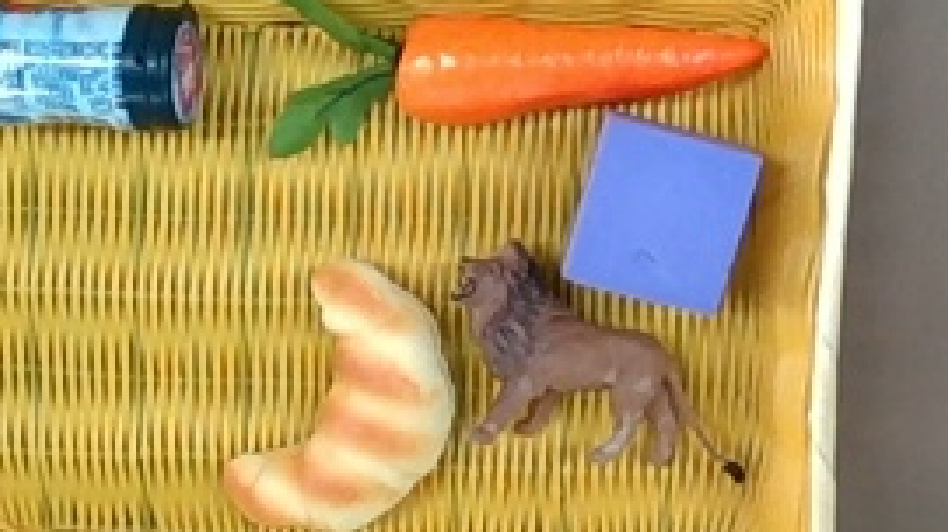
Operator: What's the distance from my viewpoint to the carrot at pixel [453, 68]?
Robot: Approximately 51.4 centimetres
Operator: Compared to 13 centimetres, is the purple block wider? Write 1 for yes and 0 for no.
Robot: 0
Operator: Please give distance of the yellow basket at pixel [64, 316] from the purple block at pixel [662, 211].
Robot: Approximately 25.9 centimetres
